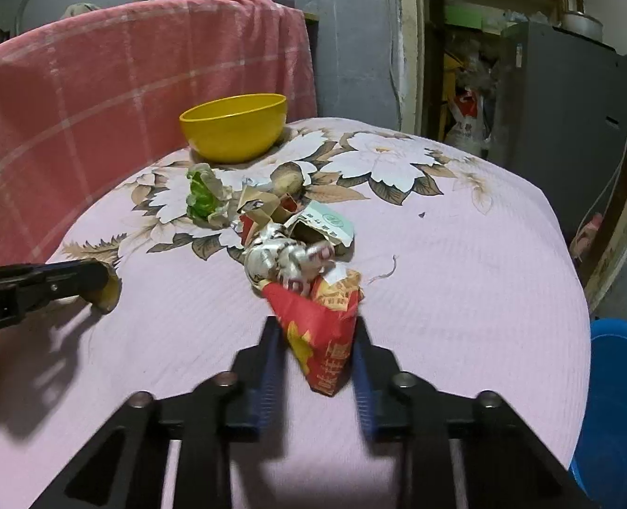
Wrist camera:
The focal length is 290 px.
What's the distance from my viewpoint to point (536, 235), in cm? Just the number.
16.7
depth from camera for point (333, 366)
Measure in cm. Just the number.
9.5
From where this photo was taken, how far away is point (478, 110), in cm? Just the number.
118.8
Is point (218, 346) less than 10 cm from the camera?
No
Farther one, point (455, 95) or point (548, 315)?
point (455, 95)
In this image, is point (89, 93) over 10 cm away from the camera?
Yes
